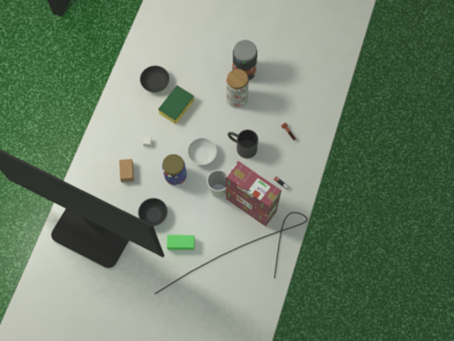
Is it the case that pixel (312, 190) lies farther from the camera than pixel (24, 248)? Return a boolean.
false
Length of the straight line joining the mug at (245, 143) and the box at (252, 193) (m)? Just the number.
0.31
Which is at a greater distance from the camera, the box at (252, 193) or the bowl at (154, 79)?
bowl
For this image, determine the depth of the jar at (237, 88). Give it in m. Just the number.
2.06
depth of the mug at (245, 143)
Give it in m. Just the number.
2.14
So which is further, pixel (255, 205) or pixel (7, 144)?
pixel (7, 144)
